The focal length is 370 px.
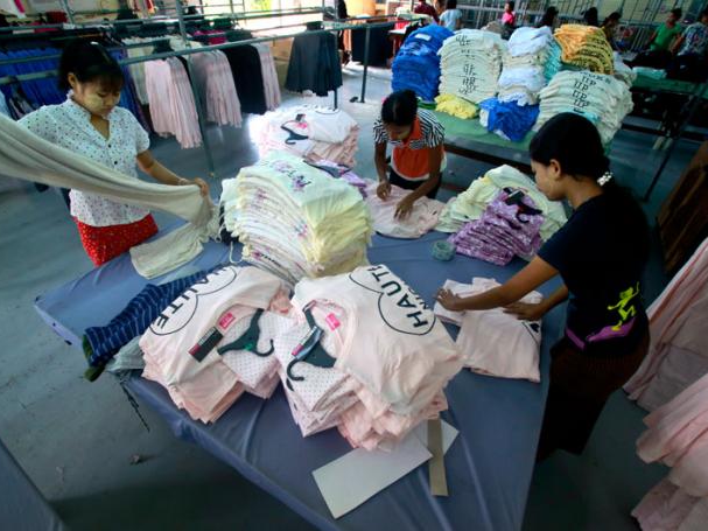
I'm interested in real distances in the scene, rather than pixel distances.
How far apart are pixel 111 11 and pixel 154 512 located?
813 centimetres

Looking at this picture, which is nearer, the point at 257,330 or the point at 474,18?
the point at 257,330

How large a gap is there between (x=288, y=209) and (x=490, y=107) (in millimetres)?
2736

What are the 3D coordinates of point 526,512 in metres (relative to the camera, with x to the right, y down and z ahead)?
(0.77, 1.10, 1.63)

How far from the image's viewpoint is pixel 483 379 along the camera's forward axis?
1303 millimetres

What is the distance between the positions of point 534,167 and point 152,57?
312 cm

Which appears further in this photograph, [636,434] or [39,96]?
[39,96]

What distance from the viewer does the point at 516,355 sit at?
1.35 meters

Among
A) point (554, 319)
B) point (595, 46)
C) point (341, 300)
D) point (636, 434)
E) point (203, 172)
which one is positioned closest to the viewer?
point (341, 300)

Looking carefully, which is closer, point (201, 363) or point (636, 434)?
point (201, 363)

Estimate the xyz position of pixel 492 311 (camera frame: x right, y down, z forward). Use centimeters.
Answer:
(57, 19, 152)

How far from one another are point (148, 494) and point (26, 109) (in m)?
3.44

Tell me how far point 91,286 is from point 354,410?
1.29 m

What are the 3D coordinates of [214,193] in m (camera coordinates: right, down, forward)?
(-1.48, -0.76, 3.84)

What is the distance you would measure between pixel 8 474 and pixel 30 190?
13.2 ft

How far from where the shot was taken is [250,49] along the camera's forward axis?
443 centimetres

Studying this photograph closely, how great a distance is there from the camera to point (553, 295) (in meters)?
1.48

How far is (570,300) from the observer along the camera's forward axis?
4.59 ft

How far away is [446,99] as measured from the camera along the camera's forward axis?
3.76 meters

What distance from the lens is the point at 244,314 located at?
1.09 metres

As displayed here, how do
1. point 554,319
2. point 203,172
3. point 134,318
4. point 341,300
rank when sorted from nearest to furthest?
point 341,300 < point 134,318 < point 554,319 < point 203,172

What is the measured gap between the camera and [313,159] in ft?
9.28

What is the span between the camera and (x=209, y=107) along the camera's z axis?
4397mm
